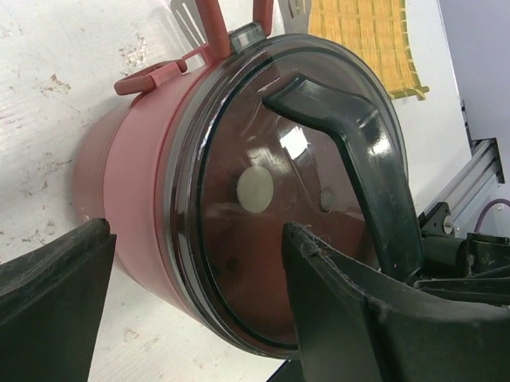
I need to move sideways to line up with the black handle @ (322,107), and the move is 0.045 m right.
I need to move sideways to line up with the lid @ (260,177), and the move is 0.026 m right.
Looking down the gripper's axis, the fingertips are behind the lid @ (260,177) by 0.020 m.
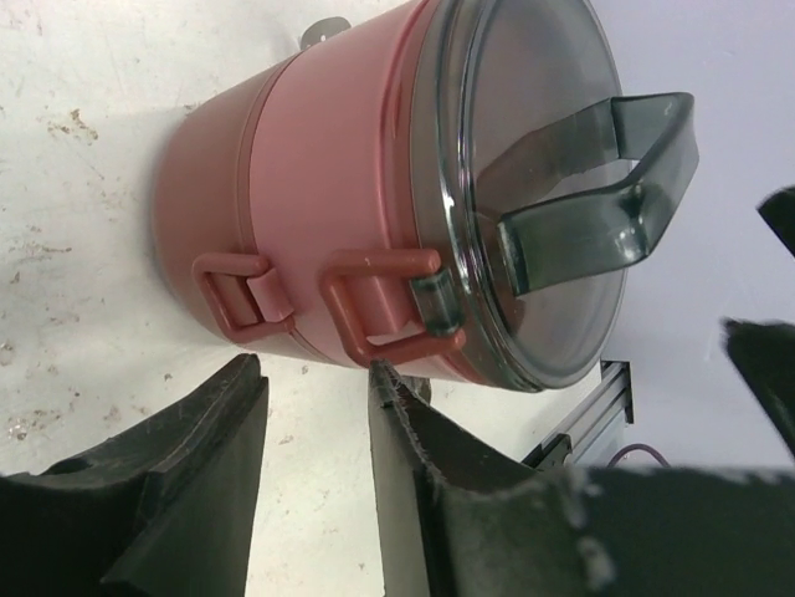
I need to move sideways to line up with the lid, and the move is 0.059 m right.
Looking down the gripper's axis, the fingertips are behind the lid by 0.026 m.
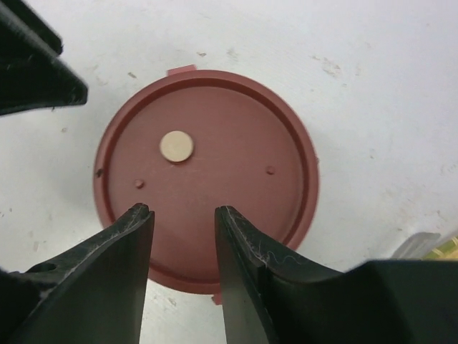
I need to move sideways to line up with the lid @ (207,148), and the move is 0.015 m right.
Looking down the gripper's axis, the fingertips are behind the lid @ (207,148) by 0.064 m.
